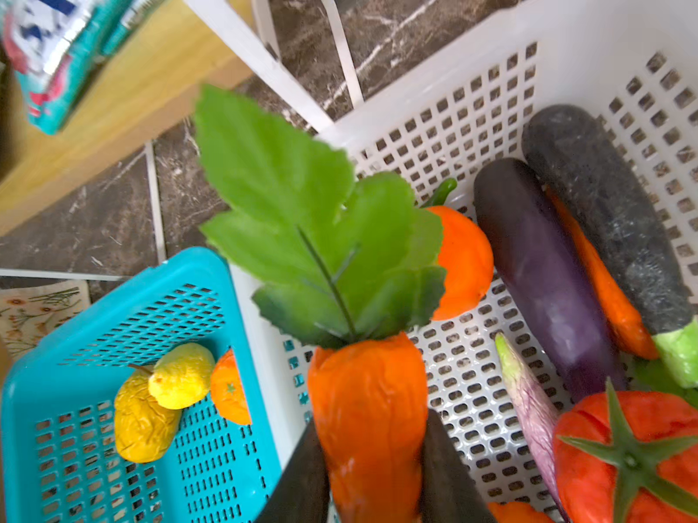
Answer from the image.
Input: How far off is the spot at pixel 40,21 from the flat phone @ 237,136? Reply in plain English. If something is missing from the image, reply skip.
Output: skip
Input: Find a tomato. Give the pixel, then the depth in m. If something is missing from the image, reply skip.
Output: 665,462, 0.108 metres
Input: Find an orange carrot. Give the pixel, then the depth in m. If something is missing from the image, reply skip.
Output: 368,408, 0.069 metres
